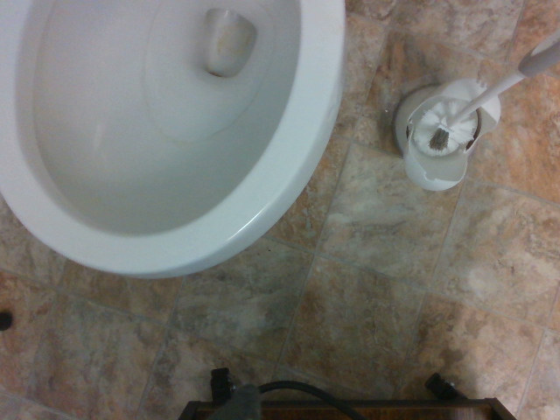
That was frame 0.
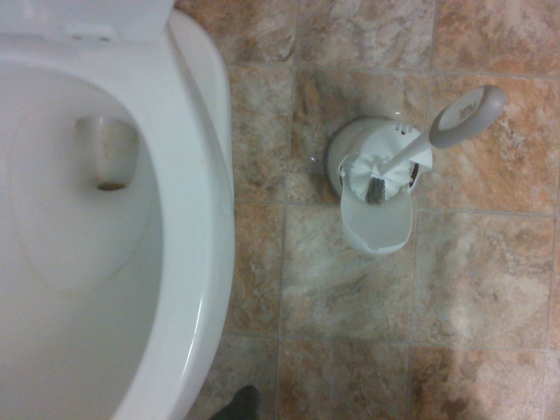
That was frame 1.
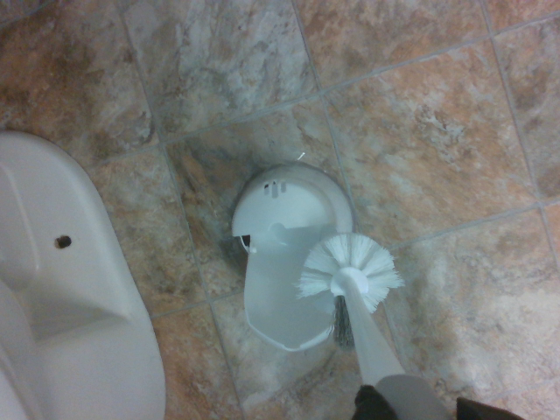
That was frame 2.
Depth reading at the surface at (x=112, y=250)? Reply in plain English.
Around 63.1 centimeters.

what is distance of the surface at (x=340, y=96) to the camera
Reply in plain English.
Roughly 60.9 centimeters.

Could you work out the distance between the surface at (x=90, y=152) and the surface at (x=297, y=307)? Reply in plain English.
Just about 32.6 centimeters.

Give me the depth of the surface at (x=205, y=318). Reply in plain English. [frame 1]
I'd estimate 41.7 centimeters.

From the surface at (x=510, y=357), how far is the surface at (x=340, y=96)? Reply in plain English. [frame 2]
I'd say 35.2 centimeters.

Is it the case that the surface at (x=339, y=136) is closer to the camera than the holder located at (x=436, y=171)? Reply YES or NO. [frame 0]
NO.

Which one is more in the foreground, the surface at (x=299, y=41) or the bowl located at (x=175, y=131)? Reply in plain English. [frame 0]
The surface at (x=299, y=41) is closer to the camera.

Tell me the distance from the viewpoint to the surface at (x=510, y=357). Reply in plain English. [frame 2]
Roughly 60.5 centimeters from the viewpoint.

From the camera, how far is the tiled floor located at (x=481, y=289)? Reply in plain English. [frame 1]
Close to 77.9 centimeters.

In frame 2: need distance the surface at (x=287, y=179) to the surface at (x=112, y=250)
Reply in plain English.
roughly 27.5 centimeters

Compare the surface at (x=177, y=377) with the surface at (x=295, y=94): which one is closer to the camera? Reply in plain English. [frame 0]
Pretty sure it's the surface at (x=295, y=94).

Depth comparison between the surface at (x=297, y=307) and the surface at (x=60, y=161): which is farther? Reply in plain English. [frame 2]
I'd go with the surface at (x=60, y=161).

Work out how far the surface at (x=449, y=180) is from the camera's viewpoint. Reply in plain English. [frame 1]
77.4 centimeters or so.

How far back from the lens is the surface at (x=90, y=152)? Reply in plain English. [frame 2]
Estimated at 64.2 centimeters.

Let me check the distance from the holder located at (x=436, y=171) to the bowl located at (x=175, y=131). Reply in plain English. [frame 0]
That's roughly 35.3 centimeters.

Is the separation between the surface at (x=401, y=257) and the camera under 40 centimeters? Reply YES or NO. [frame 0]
NO.

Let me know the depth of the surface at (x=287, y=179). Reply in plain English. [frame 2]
46.5 centimeters.

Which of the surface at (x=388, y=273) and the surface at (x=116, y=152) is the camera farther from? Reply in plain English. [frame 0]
The more distant is the surface at (x=388, y=273).

